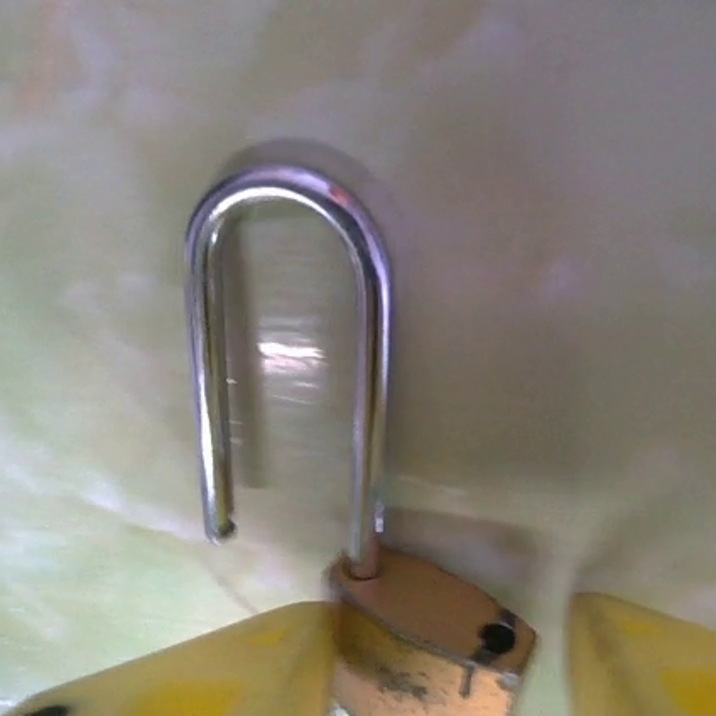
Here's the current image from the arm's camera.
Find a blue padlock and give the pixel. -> I can't tell, because I don't see any blue padlock.
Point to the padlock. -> (426, 657)
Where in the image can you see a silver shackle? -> (287, 184)
